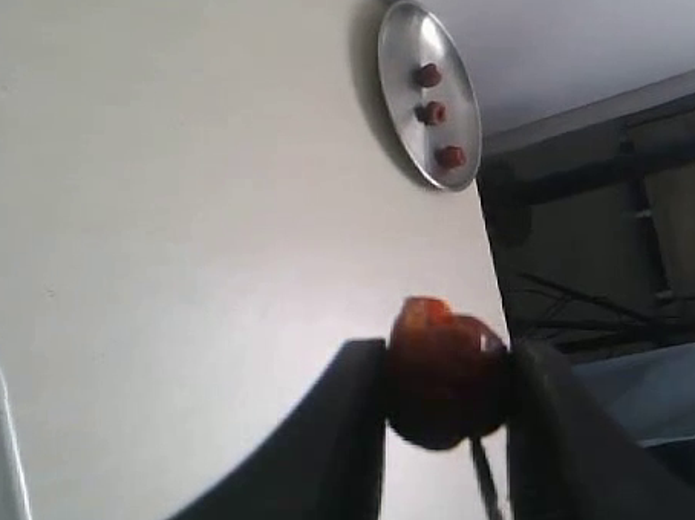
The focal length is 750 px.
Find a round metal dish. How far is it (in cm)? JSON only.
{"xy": [412, 40], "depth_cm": 80.5}
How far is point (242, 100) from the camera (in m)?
0.552
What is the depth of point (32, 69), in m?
0.412
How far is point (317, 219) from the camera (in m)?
0.593
